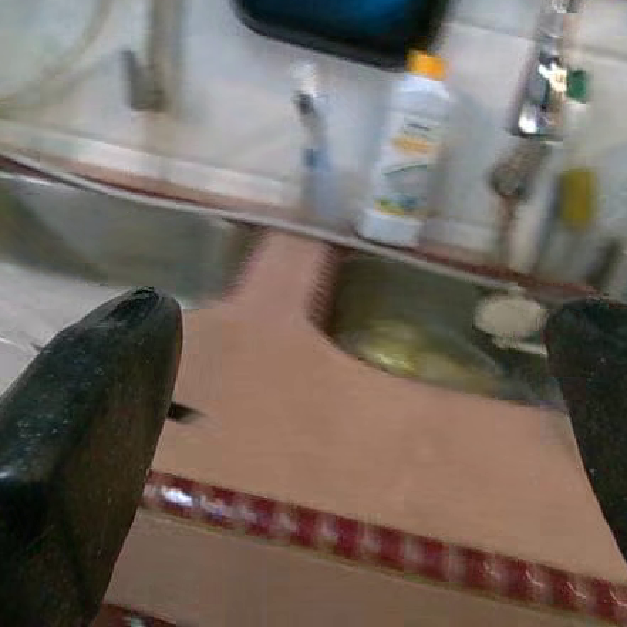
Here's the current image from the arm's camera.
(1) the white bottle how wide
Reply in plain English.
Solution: 0.066 m
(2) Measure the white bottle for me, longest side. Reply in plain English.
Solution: It comes to about 0.223 m.
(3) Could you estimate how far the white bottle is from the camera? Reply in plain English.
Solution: I'd estimate 0.664 m.
